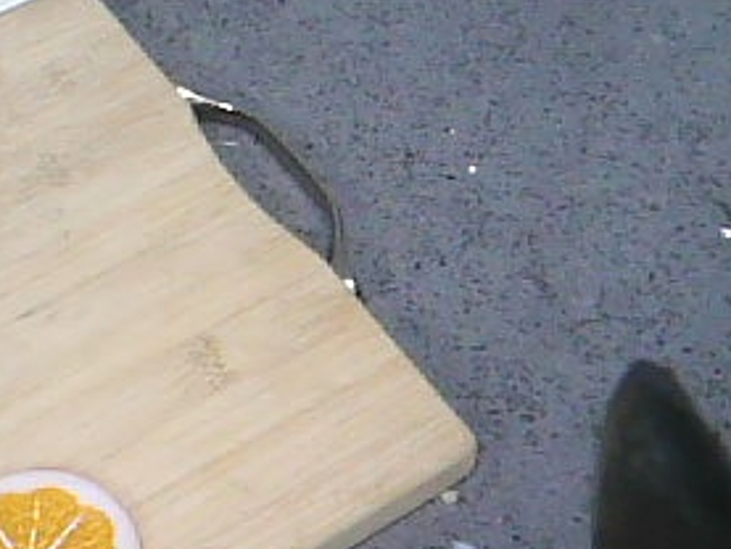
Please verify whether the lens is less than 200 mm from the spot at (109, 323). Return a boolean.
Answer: False
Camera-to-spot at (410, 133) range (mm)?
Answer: 446 mm
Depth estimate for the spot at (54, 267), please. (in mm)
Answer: 391 mm
